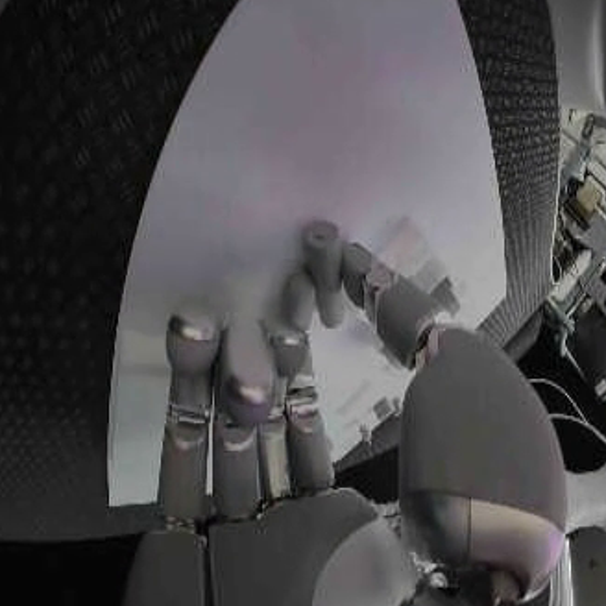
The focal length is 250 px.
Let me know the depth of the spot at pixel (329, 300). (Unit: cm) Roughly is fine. About 13 centimeters.
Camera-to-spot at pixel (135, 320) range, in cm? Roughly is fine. About 10 centimeters.
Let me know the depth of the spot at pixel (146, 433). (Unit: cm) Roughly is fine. About 14 centimeters.
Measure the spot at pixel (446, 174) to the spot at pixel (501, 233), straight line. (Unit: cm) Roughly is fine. About 11 centimeters.
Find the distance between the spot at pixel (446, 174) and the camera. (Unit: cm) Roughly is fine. About 12 centimeters.
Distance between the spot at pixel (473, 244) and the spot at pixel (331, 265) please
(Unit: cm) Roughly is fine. About 13 centimeters.
